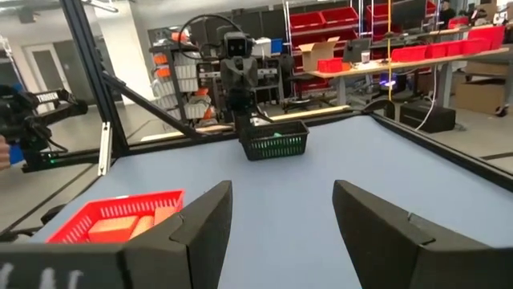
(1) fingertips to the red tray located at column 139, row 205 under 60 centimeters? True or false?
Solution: true
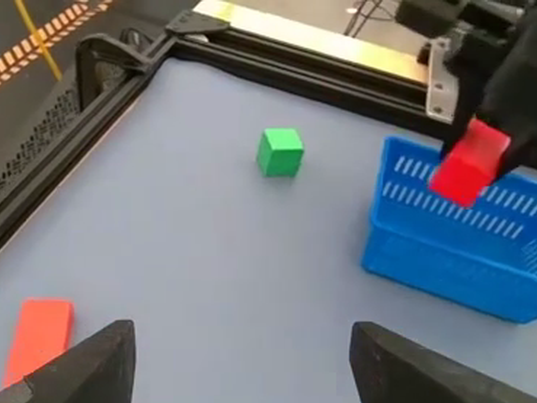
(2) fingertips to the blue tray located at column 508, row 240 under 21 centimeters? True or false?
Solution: false
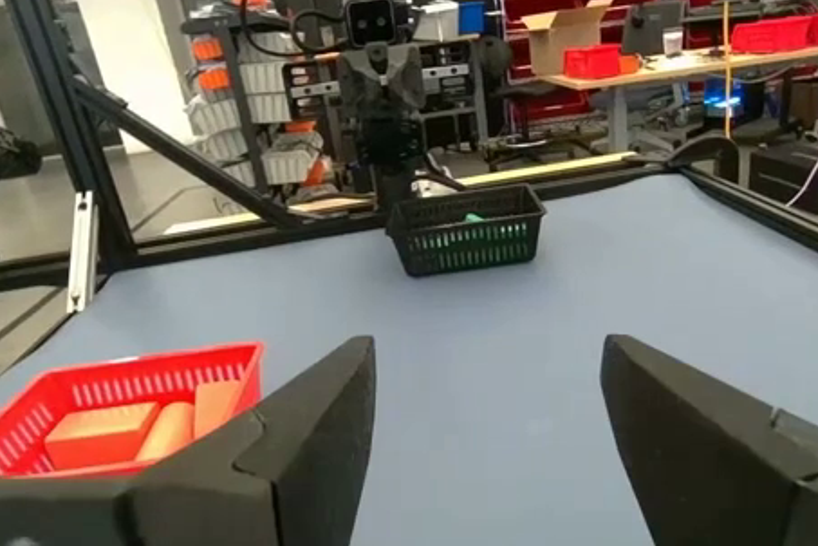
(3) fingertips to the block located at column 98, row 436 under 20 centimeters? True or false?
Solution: false
